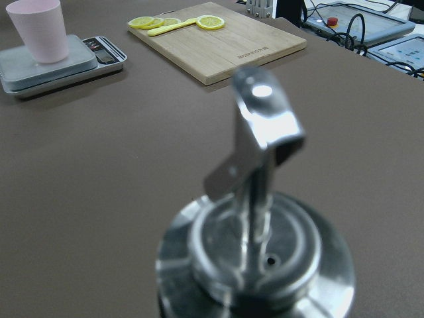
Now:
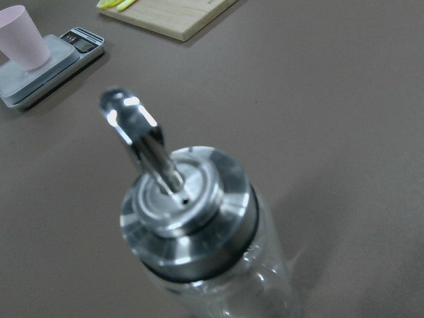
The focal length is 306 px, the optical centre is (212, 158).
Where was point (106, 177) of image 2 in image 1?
[89, 200]
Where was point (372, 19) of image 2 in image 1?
[390, 123]
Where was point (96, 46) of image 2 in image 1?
[117, 61]
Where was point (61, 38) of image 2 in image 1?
[84, 41]
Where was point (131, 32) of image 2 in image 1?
[155, 58]
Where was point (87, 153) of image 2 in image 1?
[75, 167]
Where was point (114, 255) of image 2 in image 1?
[73, 295]
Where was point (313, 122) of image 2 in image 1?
[321, 208]
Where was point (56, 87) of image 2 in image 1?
[62, 88]
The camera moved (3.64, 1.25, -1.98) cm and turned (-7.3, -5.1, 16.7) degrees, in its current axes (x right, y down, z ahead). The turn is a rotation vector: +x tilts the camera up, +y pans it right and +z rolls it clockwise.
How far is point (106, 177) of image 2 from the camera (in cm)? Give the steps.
In image 1: (89, 200)
Lens distortion: small
Corrected for the turn = (89, 200) rotated by (7.3, 5.1, -16.7) degrees = (132, 189)
Shift in x = 132 - 106 = 26 px
Pixels from centre = 132 - 212 = -80 px
Depth = (focal length * move right - pixels from centre * move ahead) / shift = (306 * 3.64 - (-80) * (-1.98)) / 26 = (1113.84 - 158.4) / 26 = 955.44 / 26 = 36.7 cm
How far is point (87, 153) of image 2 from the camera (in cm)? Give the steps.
In image 1: (75, 167)
Lens distortion: small
Corrected for the turn = (75, 167) rotated by (7.3, 5.1, -16.7) degrees = (109, 163)
Shift in x = 109 - 87 = 22 px
Pixels from centre = 109 - 212 = -103 px
Depth = (focal length * move right - pixels from centre * move ahead) / shift = (306 * 3.64 - (-103) * (-1.98)) / 22 = (1113.84 - 203.94) / 22 = 909.9 / 22 = 41.4 cm
